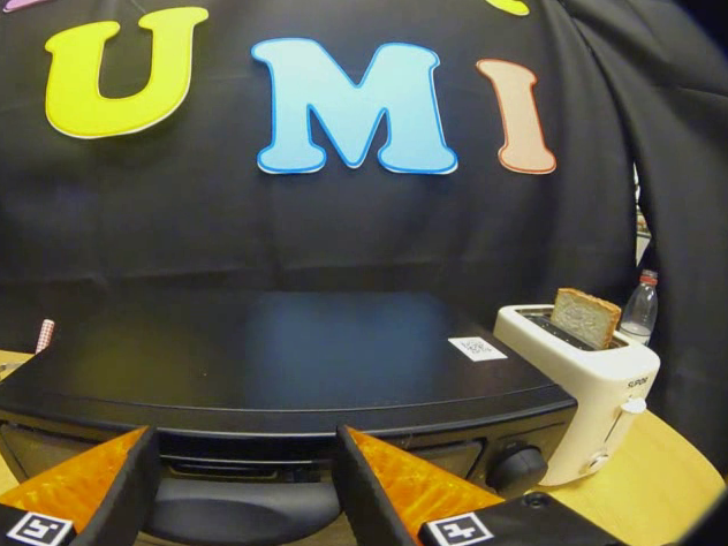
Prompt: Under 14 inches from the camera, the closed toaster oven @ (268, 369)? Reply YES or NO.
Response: YES

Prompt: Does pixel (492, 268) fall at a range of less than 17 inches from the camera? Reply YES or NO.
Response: NO

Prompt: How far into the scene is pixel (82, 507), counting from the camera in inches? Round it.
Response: 2

